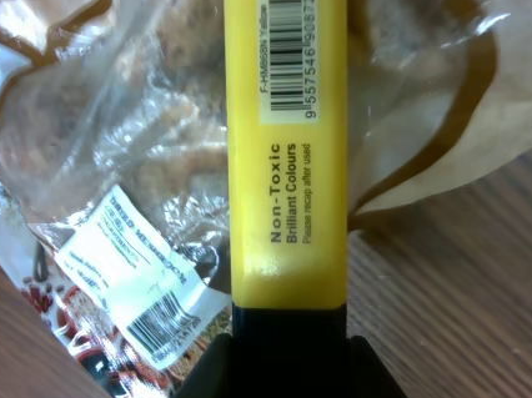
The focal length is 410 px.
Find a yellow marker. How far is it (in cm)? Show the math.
Pixel: (285, 19)
Opposite edges: (230, 147), (346, 147)
Size in pixels = 346 − 230 = 116 px
Actual size ≈ 2.5 cm
Depth = focal length × actual size ÷ size in pixels = 410 × 2.5 ÷ 116 = 8.8 cm
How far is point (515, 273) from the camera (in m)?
0.117
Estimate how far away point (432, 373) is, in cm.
13.3
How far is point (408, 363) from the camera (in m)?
0.134
